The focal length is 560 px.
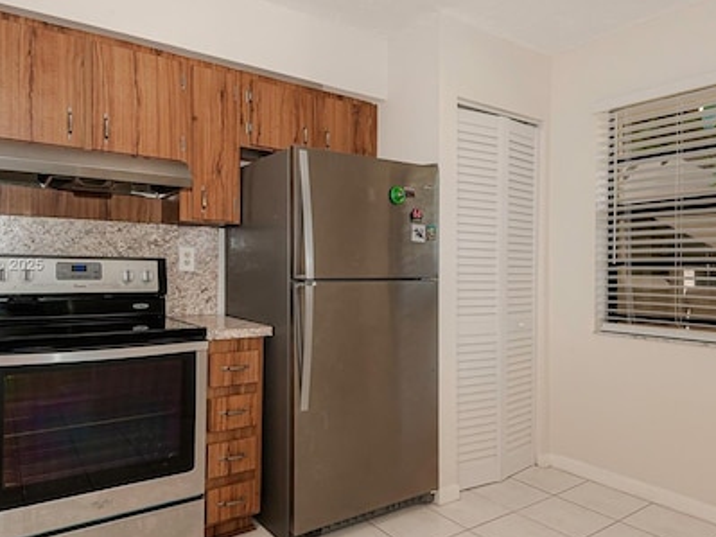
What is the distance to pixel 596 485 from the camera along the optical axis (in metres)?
3.21

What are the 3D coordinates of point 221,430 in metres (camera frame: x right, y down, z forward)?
(-0.61, 0.73, 2.58)

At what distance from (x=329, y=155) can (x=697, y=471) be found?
2.43 metres

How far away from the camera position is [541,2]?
2861mm

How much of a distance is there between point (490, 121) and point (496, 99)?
125 millimetres

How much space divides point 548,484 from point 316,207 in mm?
2128

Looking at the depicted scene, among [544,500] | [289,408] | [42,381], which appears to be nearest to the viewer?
[42,381]

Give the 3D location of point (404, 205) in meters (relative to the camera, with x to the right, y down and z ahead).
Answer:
(0.24, -0.32, 2.80)

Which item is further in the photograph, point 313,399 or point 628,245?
point 628,245

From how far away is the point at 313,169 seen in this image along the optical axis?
8.34 ft

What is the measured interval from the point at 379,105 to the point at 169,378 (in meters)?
2.01

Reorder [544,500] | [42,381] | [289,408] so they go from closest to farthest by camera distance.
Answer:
[42,381] → [289,408] → [544,500]

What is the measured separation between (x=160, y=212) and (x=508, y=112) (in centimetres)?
205

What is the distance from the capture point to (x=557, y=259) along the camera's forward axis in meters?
3.49

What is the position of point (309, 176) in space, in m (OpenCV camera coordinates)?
(-0.21, -0.41, 2.54)

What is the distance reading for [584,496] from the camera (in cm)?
305

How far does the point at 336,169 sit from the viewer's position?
260cm

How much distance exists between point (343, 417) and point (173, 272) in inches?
46.7

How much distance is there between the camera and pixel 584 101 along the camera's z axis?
11.0ft

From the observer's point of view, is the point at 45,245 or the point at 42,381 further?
the point at 45,245

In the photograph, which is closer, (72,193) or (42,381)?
(42,381)

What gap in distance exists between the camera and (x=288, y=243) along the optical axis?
254 cm

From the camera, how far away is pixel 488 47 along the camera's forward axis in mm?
3230
